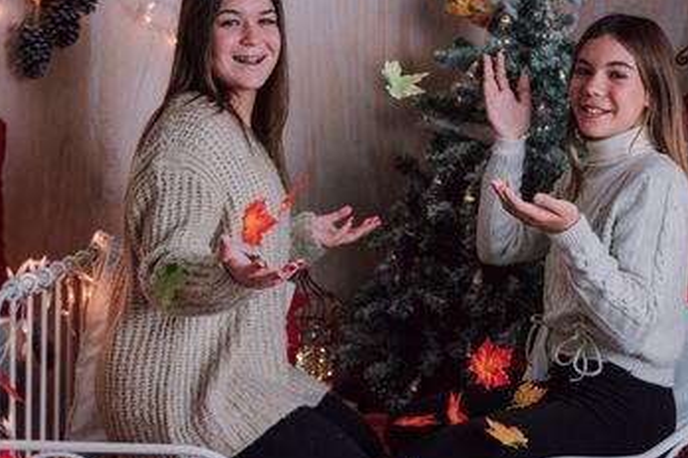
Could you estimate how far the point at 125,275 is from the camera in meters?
2.88

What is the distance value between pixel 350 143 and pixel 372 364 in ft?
2.51

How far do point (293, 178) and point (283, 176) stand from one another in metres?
0.91

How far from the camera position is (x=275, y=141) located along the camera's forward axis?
124 inches

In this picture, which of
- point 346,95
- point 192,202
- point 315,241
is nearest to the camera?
point 192,202

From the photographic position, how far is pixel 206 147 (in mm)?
2820

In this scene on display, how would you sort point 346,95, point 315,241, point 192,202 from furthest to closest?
point 346,95, point 315,241, point 192,202

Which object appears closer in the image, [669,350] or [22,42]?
[669,350]

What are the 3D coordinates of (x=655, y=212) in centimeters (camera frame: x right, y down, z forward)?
(63, -3, 280)

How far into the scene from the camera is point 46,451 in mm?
2746

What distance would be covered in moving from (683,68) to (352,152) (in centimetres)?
101

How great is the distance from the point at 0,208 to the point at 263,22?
95 cm

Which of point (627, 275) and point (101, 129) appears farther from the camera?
point (101, 129)

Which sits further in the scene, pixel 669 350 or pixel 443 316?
pixel 443 316

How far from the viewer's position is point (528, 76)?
3538 mm

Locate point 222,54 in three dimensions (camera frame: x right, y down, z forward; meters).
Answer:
(-0.26, -0.37, 2.98)

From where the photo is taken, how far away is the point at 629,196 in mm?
2810

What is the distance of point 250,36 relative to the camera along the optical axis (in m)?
2.98

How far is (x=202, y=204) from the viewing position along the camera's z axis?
2.74 m

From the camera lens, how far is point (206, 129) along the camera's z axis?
9.34 ft

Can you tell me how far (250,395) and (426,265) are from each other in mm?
963

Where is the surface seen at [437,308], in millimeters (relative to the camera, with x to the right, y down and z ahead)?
(246, 210, 3625)

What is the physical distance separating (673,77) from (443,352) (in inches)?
41.9
